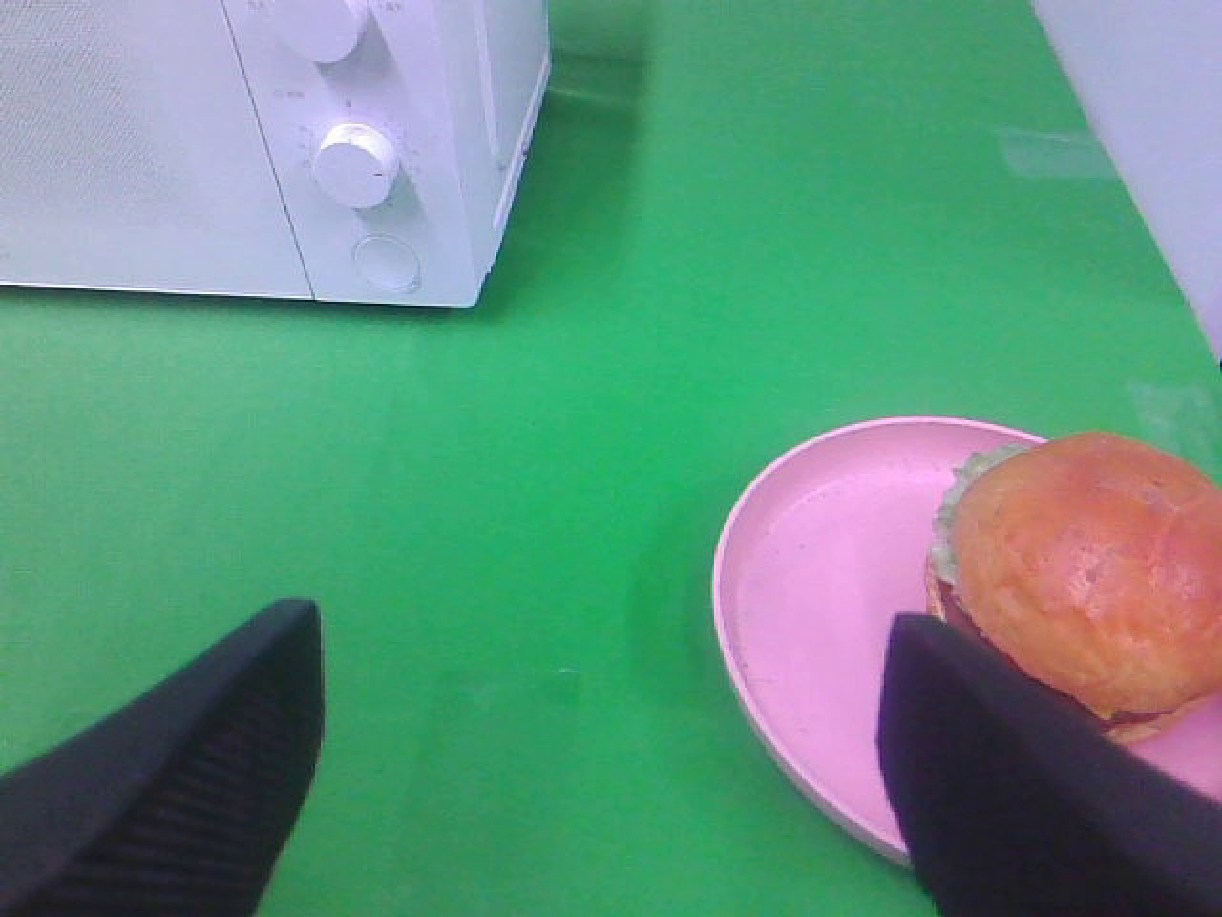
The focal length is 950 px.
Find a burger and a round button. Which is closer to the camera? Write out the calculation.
Burger: pixel (1075, 554), depth ≈ 31.6 cm
Round button: pixel (325, 29), depth ≈ 39.6 cm
Comparison: 31.6 < 39.6
Closer: burger
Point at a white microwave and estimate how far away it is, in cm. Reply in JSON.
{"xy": [325, 151], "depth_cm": 43.7}
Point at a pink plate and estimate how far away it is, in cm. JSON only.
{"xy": [825, 539], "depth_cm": 42.4}
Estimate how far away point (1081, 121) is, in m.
0.66
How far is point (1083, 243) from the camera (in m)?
0.57
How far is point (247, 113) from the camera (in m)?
0.44
